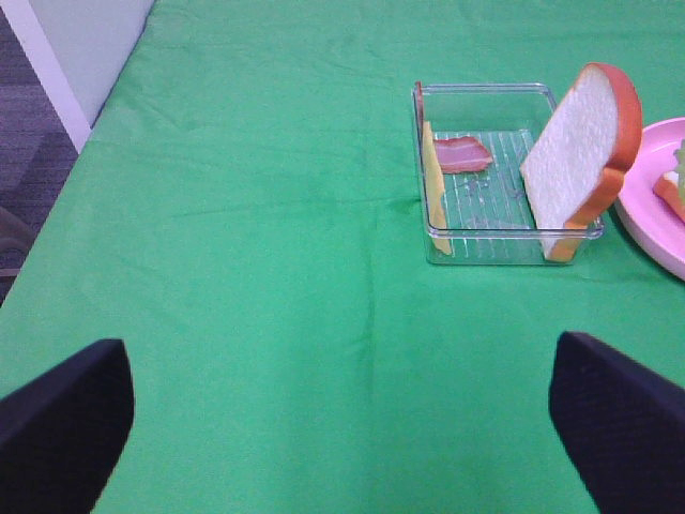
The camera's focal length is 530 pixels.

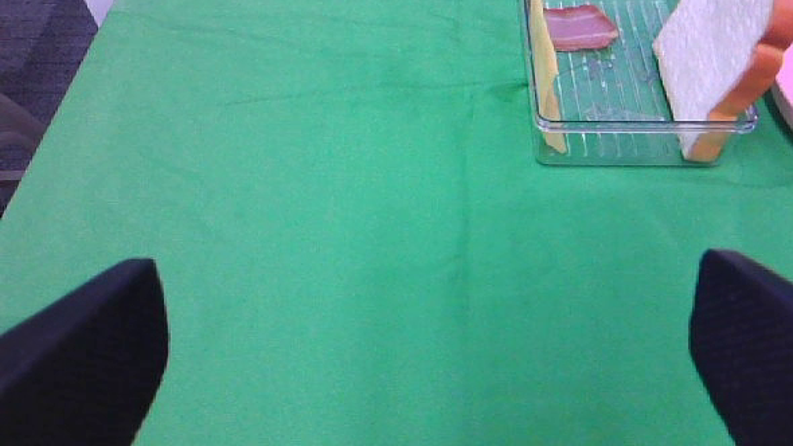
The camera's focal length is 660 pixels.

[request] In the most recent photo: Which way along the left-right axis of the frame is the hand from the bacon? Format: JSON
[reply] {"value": "left"}
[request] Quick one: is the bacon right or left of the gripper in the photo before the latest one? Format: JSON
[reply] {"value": "right"}
